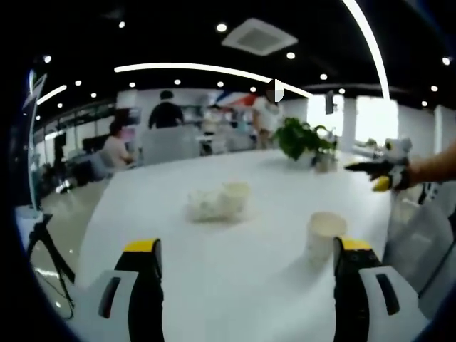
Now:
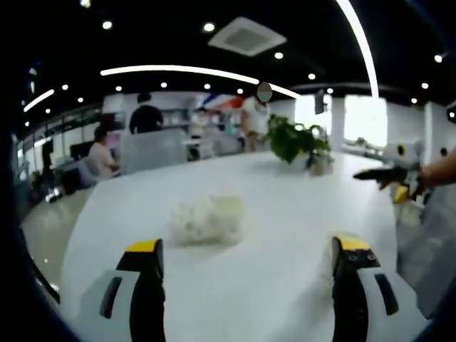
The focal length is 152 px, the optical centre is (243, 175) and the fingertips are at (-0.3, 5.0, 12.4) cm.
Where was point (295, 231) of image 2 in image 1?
[294, 216]
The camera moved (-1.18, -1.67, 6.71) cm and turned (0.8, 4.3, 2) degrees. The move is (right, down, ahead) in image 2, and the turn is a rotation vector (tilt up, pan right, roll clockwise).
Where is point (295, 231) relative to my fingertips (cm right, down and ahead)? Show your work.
In image 1: (294, 216)
Lens distortion: too large to triangulate
Depth ≈ 33.7 cm
Right of the camera ≈ 12.6 cm
Down from the camera ≈ 13.6 cm
From the fingertips = (right, down, depth) - fingertips = (12.6, 13.6, 33.7) - (-0.3, 5.0, 12.4) = (12.9, 8.6, 21.3) cm
Between the fingers? no
